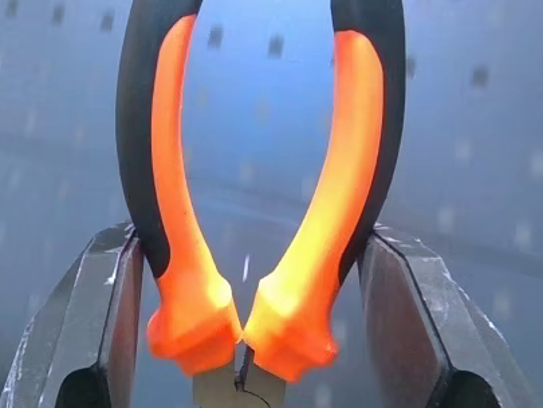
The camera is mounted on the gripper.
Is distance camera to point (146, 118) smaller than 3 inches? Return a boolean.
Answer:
false
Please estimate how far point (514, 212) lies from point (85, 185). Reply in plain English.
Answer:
The segment joining point (514, 212) and point (85, 185) has a length of 6.5 inches.
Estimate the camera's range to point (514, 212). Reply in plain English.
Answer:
Point (514, 212) appears at a camera distance of 7.5 inches.
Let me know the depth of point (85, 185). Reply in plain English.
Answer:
The camera's distance to point (85, 185) comes out to 8.7 inches.
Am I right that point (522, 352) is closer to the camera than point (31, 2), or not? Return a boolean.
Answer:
true
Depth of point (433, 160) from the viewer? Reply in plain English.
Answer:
Along the camera's viewing axis, point (433, 160) is 7.9 inches out.
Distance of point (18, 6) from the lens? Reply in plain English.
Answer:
The z-distance from the camera to point (18, 6) is 9.6 inches.
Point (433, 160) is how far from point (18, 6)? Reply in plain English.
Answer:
distance from point (18, 6) to point (433, 160) is roughly 7.9 inches
